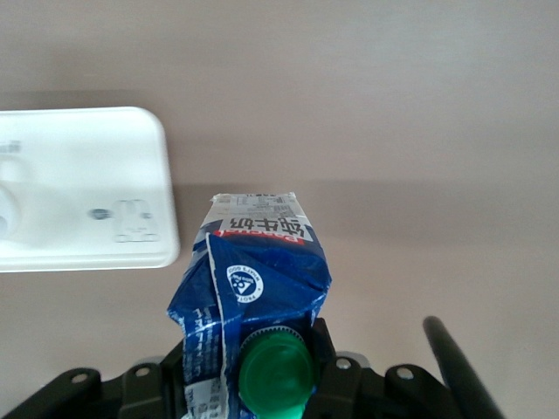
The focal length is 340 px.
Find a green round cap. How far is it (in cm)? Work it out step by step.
Location: (276, 375)
Edge pixels: (239, 374), (314, 374)
Apparent size = 314 − 239 = 75 px
True size ≈ 2.8 cm
Distance = focal length × true size ÷ apparent size = 340 × 2.8 ÷ 75 = 12.7 cm
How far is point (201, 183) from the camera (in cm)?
45.1
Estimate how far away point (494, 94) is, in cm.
41.5
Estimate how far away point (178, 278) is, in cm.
49.9
